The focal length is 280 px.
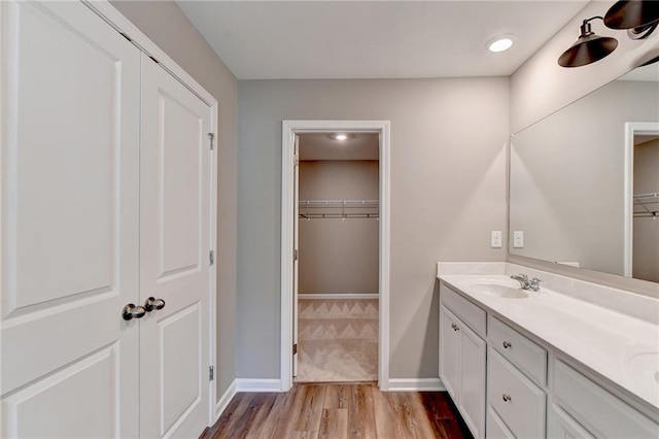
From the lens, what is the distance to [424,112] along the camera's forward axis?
2.18 metres

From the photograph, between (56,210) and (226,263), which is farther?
(226,263)

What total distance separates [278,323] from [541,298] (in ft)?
5.80

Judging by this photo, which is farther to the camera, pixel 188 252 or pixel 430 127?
pixel 430 127

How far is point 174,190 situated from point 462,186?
2.00 m

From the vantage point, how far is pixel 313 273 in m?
4.75

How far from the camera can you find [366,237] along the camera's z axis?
15.4 feet

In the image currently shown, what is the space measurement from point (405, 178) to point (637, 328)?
1.46m

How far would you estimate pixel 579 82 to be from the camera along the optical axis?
155 centimetres

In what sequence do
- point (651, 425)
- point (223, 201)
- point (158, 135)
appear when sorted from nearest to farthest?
point (651, 425) < point (158, 135) < point (223, 201)

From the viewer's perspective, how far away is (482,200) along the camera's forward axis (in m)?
2.16

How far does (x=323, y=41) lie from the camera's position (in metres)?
1.74

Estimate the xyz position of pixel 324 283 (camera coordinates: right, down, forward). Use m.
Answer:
(-0.08, 1.11, 4.75)

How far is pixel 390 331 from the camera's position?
218cm

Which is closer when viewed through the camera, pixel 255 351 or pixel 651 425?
pixel 651 425

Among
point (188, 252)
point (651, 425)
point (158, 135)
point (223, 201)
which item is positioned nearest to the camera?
point (651, 425)

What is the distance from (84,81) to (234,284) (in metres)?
1.56

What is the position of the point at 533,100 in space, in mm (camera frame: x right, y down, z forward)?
(1400, -815, 1887)

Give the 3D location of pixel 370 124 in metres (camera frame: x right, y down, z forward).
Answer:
(0.32, -0.75, 2.18)

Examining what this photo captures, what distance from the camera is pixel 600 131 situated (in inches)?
55.9

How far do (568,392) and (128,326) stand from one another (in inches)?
65.2

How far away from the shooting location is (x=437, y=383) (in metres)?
2.16

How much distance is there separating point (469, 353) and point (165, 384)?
168 centimetres
